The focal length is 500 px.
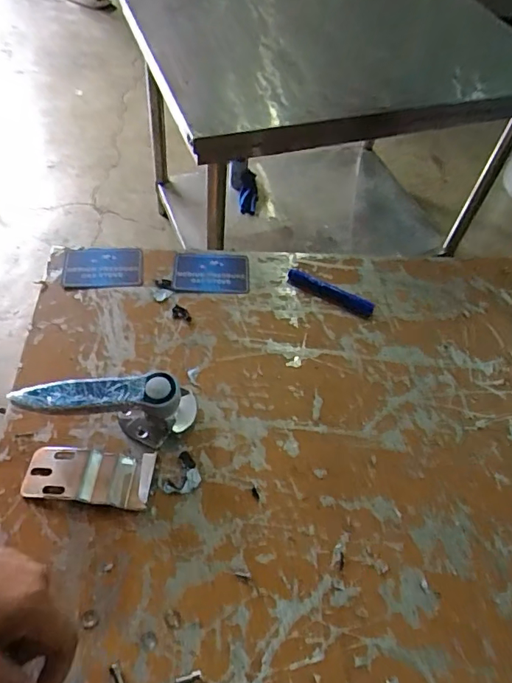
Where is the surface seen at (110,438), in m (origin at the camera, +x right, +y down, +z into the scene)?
(-0.170, 0.113, 0.581)

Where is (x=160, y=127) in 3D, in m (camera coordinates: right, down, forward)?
(-0.304, -0.685, 1.603)

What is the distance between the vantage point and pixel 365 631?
1.585 feet

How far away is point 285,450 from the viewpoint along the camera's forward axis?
0.585 metres

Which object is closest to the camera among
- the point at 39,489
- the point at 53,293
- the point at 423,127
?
the point at 39,489

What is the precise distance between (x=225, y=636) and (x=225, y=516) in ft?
0.366

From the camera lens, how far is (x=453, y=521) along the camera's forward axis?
1.798 ft

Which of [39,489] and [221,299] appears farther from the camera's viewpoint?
[221,299]

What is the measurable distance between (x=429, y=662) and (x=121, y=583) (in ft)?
0.997

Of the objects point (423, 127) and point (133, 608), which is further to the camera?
point (423, 127)

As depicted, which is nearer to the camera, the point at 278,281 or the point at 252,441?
the point at 252,441

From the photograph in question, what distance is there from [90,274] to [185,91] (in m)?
0.592

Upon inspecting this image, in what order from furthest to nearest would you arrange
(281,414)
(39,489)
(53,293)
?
(53,293), (281,414), (39,489)

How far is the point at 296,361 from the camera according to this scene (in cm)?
65.5

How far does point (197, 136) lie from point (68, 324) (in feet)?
1.588

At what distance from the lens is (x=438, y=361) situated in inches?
26.10

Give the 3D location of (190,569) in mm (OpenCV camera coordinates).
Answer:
(-67, 231, 508)

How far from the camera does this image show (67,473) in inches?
21.27

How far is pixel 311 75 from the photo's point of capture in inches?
41.90

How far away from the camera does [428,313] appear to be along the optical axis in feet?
2.299

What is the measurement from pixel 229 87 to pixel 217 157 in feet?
0.692

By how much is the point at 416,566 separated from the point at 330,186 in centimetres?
146.9

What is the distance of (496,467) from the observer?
0.587 meters
